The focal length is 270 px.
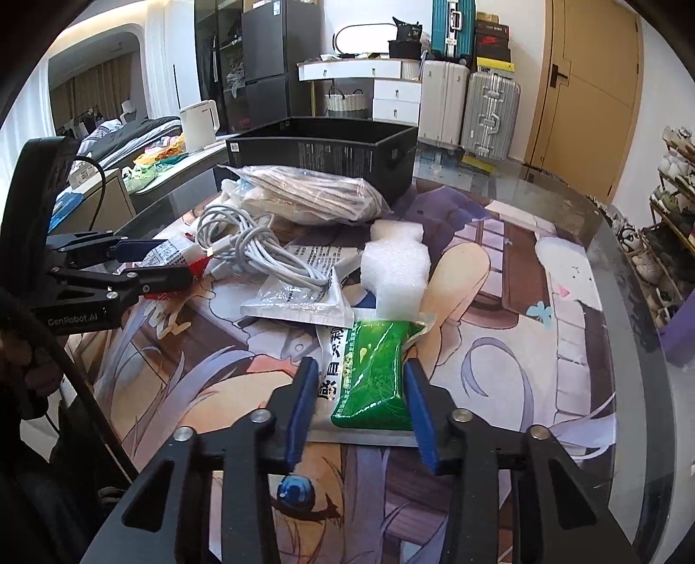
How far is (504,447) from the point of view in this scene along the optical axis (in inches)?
2.54

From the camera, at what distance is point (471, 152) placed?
47.6cm

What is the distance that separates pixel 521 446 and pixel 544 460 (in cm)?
1.2

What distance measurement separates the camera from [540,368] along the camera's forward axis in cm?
13.7

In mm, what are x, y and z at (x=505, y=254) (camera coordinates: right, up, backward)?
(131, 42, -213)

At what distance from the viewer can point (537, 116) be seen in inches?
54.69

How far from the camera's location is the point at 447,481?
0.098m

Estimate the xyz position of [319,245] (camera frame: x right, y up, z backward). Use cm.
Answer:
(-3.3, 4.3, -20.4)

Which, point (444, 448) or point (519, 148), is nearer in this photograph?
point (444, 448)

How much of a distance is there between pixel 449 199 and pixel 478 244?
8.8 centimetres

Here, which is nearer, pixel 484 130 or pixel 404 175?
pixel 404 175

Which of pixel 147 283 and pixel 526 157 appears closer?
pixel 147 283

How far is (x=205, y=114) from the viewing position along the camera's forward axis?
77.8cm

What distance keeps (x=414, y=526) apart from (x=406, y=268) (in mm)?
128

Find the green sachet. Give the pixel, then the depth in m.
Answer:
(376, 373), 0.117 m

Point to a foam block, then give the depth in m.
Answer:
(398,269), 0.139 m

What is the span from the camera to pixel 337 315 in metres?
0.142

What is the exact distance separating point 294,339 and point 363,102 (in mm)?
2191

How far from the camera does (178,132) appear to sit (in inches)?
50.30
